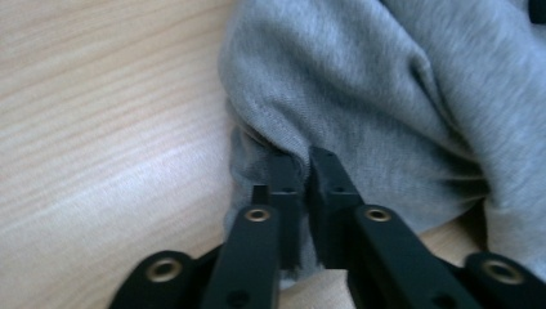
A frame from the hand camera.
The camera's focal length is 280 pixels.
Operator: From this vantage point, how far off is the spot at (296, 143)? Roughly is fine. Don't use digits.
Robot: One hundred four millimetres.
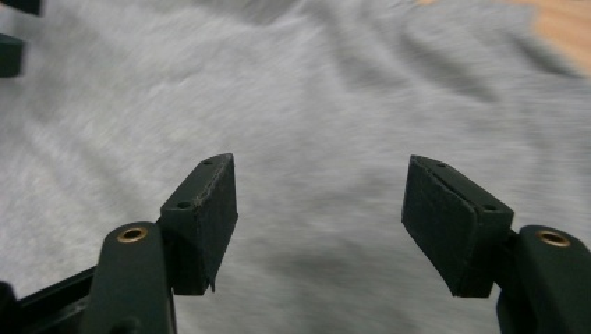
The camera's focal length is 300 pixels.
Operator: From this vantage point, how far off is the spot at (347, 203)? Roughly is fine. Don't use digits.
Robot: One hundred fifty millimetres.
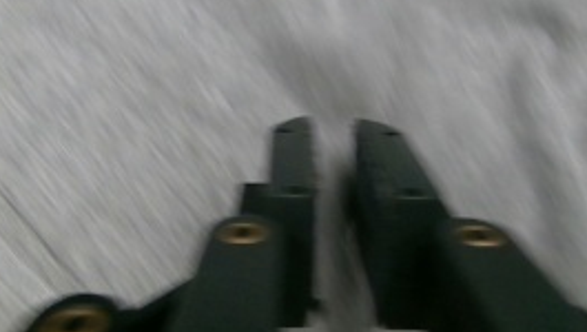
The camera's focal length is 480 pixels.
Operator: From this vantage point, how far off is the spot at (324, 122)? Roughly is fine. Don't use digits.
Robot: One hundred forty-six millimetres.
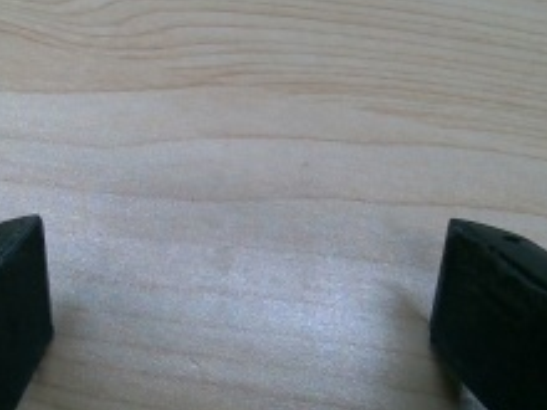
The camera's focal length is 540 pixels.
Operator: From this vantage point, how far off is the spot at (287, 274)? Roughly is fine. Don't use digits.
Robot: One hundred nine millimetres.
